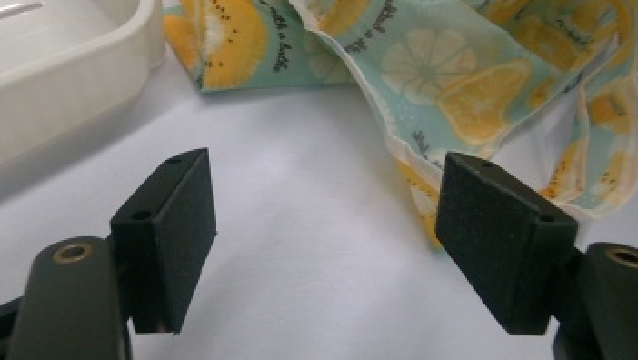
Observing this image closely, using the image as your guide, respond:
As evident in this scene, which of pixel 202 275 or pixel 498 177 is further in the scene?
pixel 202 275

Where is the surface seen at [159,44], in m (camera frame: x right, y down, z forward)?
(-0.070, -0.059, 0.171)

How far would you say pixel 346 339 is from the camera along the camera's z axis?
14.1 cm

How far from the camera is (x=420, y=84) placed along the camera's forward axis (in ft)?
0.59

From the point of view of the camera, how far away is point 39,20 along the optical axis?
172mm

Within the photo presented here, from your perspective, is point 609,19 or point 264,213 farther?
point 609,19

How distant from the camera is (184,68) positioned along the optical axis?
0.18 m

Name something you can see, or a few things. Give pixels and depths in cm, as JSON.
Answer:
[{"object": "tray", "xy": [15, 71], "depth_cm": 11.6}, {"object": "bag", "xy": [497, 71], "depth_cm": 18.2}]

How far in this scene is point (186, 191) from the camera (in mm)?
82

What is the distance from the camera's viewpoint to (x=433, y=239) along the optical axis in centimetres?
16.6

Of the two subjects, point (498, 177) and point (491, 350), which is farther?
point (491, 350)

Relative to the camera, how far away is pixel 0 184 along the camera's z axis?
0.14 metres

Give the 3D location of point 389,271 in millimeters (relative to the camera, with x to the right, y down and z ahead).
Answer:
(28, 37, 159)

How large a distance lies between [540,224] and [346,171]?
0.351 feet

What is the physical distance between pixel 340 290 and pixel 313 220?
1.17 inches

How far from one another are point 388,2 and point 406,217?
88mm

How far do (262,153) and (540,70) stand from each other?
0.457ft

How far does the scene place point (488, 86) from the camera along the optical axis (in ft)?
0.62
